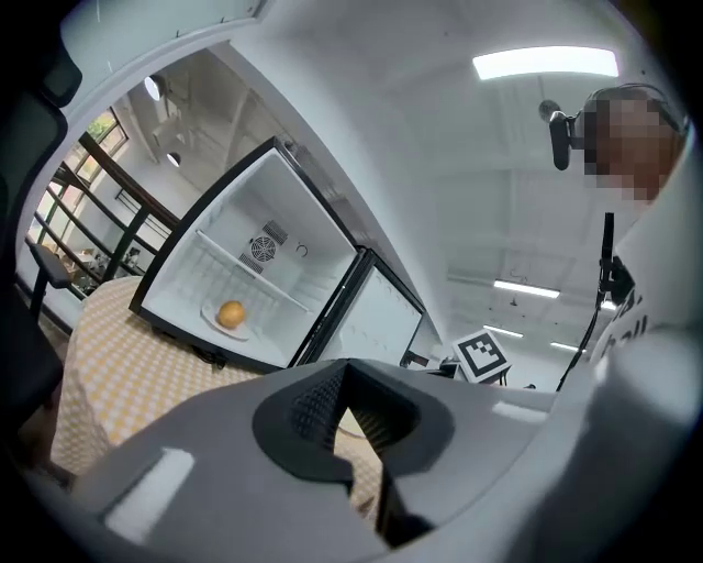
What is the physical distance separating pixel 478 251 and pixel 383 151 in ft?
9.42

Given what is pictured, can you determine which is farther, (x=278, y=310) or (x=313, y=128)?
(x=313, y=128)

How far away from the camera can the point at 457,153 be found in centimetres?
181.0

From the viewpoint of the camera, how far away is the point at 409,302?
0.64 meters

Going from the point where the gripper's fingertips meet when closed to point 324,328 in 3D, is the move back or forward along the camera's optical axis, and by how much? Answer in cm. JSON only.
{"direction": "forward", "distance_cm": 33.6}

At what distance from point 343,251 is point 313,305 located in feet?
0.65

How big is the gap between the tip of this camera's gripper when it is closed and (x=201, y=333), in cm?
37.1

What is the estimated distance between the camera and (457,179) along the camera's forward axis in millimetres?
2157

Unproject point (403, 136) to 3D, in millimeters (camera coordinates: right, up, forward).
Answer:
(760, 2038, 1859)

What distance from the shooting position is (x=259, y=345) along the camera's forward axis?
1.422 ft

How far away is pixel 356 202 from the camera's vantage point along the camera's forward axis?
65.96 inches

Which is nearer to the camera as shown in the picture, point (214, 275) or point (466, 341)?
point (466, 341)

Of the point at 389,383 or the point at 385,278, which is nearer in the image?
the point at 389,383

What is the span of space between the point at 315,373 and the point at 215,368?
37.4cm

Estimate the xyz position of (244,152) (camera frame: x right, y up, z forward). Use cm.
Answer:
(-245.1, 297.5, 288.6)

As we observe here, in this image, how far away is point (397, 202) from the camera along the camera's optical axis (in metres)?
2.00

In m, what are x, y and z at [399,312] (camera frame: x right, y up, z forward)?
(0.185, -0.123, 0.604)

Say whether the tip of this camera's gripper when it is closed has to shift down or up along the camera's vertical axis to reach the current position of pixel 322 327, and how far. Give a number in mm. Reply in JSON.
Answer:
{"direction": "down", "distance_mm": 77}

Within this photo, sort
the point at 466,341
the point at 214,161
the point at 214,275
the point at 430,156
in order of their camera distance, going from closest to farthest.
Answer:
the point at 466,341
the point at 214,275
the point at 430,156
the point at 214,161

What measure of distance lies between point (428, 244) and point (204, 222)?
3.20 metres

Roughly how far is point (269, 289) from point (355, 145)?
5.423ft

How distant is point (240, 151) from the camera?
2872 mm

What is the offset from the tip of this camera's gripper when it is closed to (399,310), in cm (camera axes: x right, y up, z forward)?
(17.6, -6.1, 49.2)

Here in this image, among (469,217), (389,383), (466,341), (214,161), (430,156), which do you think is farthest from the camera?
(214,161)

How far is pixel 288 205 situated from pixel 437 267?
365.6 cm

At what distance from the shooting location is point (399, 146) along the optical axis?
184.9cm

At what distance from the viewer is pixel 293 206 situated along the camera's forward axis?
44.9cm
